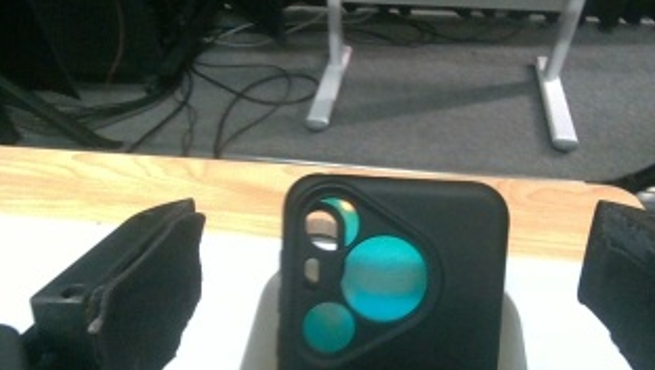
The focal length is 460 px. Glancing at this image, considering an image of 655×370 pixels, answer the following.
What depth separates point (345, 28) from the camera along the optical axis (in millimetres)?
1953

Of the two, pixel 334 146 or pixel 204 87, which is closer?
pixel 334 146

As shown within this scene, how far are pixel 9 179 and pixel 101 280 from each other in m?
0.406

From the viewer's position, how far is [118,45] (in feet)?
4.680

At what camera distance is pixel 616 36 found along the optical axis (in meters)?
1.821

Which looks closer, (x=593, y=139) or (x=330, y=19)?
(x=593, y=139)

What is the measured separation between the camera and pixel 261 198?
1.208 feet

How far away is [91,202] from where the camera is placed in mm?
374

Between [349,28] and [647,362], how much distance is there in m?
2.002

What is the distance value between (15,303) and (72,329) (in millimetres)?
273

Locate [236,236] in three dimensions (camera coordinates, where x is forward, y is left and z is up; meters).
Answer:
(0.315, 0.062, -0.035)

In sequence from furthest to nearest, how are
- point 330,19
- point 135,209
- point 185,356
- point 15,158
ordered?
1. point 330,19
2. point 15,158
3. point 135,209
4. point 185,356

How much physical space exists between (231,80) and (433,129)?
2.487 ft

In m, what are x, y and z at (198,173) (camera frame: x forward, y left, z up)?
(0.395, 0.110, 0.010)

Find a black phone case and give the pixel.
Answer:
[393, 316]

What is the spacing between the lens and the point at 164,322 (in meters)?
0.081

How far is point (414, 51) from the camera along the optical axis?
1805 millimetres

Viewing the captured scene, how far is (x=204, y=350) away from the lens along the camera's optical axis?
25.4 cm
